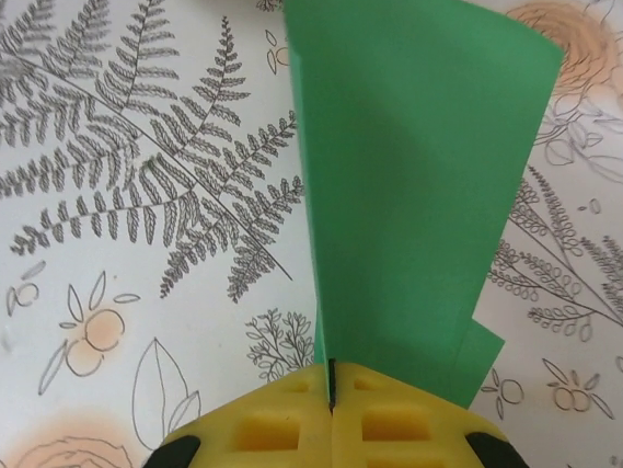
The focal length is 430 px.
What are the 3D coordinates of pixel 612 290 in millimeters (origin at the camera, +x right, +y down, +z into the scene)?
(82, 15, 112)

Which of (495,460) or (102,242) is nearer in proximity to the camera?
(495,460)

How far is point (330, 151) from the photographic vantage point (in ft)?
0.412

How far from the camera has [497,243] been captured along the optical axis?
118mm

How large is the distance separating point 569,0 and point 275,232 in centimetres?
13.4

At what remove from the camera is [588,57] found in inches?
5.42

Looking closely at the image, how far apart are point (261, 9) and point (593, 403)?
157 millimetres

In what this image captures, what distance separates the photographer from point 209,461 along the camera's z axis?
0.190 feet

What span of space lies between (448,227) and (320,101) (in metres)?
0.054

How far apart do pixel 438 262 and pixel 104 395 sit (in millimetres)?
92

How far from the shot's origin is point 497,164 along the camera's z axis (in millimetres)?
124

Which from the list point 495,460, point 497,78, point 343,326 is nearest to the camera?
point 495,460

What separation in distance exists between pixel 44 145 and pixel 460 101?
13.0 cm

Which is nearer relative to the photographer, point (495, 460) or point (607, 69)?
point (495, 460)

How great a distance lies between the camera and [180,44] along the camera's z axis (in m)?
0.145

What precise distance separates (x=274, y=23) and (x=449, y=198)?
8.6cm

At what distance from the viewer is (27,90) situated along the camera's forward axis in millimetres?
141

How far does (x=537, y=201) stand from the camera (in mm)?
122

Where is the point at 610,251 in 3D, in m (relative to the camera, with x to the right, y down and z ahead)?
(0.084, 0.005, 0.116)

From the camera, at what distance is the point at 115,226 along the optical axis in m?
0.124

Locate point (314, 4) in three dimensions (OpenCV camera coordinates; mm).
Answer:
(1, -80, 147)

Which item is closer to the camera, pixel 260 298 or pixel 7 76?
pixel 260 298

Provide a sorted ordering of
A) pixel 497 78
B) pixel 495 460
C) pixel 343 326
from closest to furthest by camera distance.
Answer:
1. pixel 495 460
2. pixel 343 326
3. pixel 497 78
